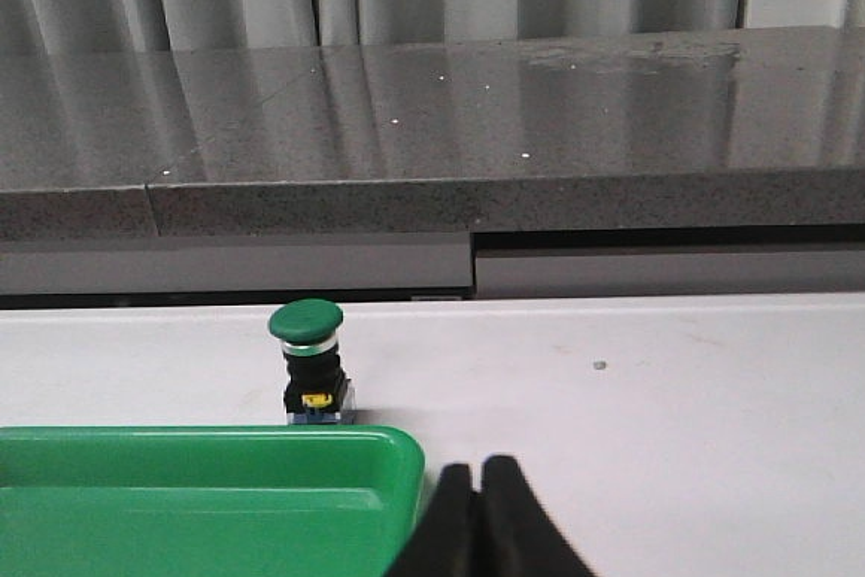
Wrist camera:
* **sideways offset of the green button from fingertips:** Left 3.6 in
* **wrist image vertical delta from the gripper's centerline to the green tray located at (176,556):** Down 6.0 in
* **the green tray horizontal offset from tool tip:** Left 5.5 in
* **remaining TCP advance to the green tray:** 7.1 in
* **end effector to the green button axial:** 10.0 in
